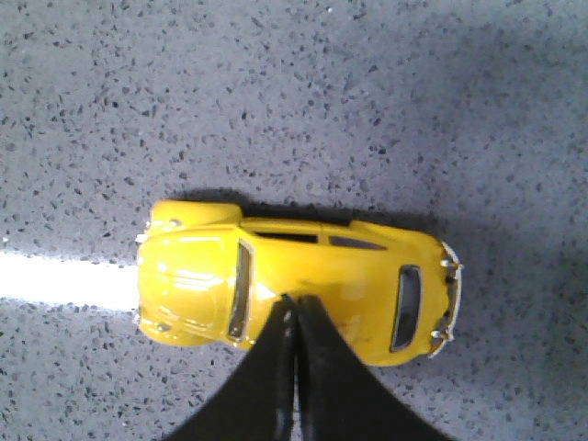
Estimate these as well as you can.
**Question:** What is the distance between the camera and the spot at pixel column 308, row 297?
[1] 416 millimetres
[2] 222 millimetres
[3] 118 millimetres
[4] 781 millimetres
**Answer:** 3

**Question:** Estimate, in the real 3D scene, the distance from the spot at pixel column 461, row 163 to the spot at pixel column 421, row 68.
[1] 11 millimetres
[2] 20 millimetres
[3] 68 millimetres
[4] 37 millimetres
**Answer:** 4

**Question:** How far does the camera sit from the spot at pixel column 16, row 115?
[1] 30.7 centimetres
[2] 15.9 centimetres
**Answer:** 2

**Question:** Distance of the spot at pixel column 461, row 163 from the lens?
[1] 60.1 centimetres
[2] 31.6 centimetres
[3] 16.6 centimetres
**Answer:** 3

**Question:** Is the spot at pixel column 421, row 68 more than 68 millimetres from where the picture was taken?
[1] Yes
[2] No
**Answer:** 1

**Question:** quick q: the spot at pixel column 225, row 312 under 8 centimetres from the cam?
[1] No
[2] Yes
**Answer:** 1

